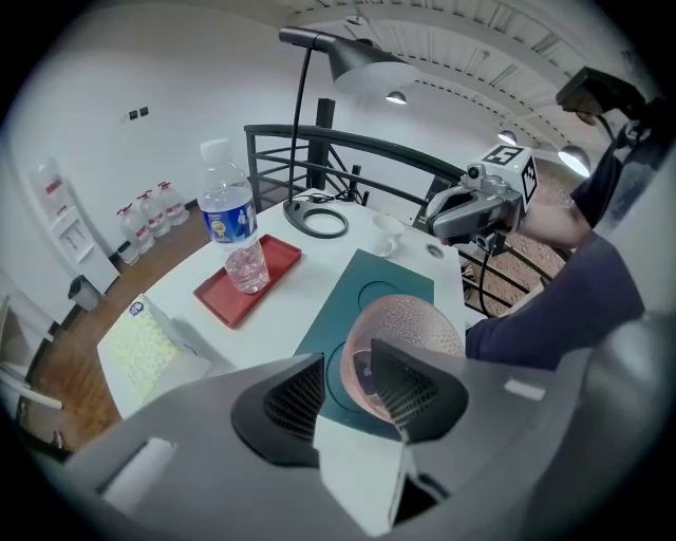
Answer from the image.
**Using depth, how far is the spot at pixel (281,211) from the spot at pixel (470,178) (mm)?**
~463 millimeters

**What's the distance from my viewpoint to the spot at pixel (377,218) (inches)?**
Somewhere near 14.4 inches.

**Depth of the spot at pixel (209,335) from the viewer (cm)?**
The camera is 19.5 centimeters from the spot at pixel (209,335).

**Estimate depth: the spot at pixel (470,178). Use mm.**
Looks like 181 millimeters.

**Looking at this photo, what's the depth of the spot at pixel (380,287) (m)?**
Roughly 0.235 meters from the viewpoint.

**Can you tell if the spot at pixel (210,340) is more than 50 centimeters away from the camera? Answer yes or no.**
No.

